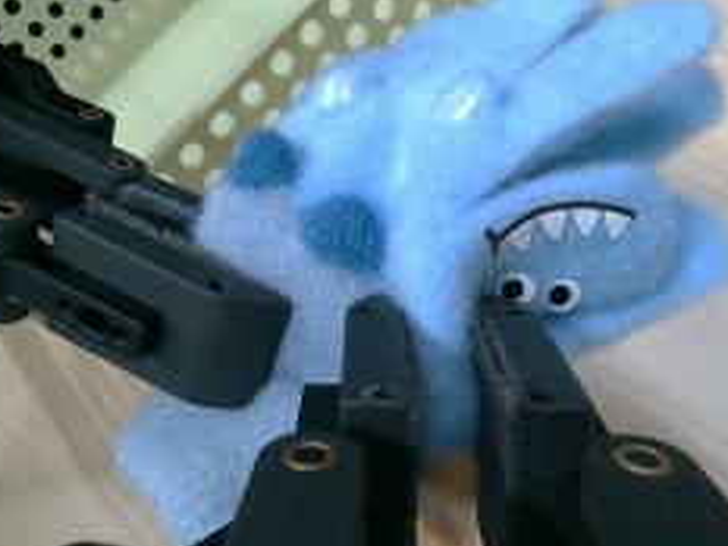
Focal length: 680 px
Operator: Distance from camera: which is greater, the surface at (641, 346) or the surface at (569, 54)? Return JSON.
Robot: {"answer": "surface at (641, 346)"}
Operator: Please tell me whether the surface at (553, 390) or the surface at (626, 70) is farther from the camera. Return JSON.
Robot: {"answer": "surface at (626, 70)"}
Operator: Would you say the surface at (277, 309) or the surface at (717, 525) is farther from the camera? Return JSON.
Robot: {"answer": "surface at (277, 309)"}
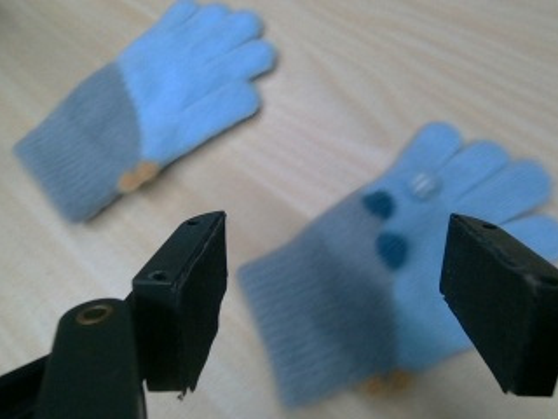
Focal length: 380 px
Operator: Please tell me whether the surface at (428, 302) or the surface at (313, 185) is farther from the camera. Return JSON.
Robot: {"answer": "surface at (313, 185)"}
Operator: Would you say the surface at (222, 177) or the surface at (0, 68) is farther from the camera? Return JSON.
Robot: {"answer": "surface at (0, 68)"}
